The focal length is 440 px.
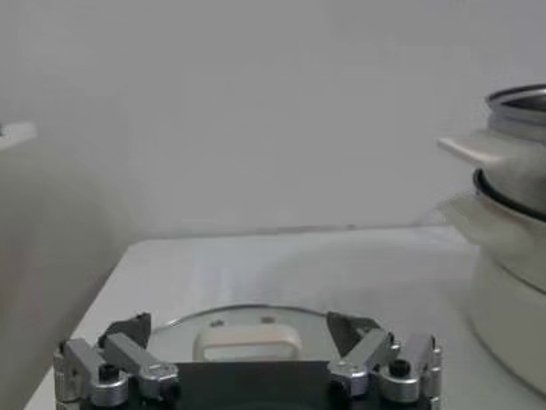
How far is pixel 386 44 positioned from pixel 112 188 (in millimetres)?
456

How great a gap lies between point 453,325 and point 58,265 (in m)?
0.61

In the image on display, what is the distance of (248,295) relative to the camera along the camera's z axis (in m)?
0.53

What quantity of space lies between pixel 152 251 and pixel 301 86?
32.9 cm

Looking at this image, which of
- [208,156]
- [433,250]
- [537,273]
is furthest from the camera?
[208,156]

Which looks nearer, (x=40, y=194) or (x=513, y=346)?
(x=513, y=346)

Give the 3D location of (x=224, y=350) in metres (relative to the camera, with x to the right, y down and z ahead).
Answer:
(-0.038, 0.114, 0.339)

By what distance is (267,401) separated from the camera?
15.2 cm

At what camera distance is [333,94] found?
653mm

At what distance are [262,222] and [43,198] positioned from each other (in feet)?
1.19

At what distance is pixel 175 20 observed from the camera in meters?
0.61

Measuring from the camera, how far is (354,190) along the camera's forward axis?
69.6 cm

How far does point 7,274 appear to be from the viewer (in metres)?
0.72

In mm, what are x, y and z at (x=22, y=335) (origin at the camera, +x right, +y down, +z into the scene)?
(-466, 243, 755)

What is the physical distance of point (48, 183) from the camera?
677mm

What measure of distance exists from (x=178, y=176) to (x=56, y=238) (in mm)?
240

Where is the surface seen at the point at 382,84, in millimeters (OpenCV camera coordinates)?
(151, -169, 652)

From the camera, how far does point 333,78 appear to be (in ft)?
2.12

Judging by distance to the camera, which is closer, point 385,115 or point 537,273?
point 537,273

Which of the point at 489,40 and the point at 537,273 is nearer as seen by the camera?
the point at 537,273

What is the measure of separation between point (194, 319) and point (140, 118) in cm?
33.4

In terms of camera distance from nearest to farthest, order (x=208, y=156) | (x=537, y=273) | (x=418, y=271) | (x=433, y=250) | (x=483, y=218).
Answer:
(x=537, y=273) < (x=483, y=218) < (x=418, y=271) < (x=433, y=250) < (x=208, y=156)

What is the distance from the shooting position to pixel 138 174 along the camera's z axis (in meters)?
0.68
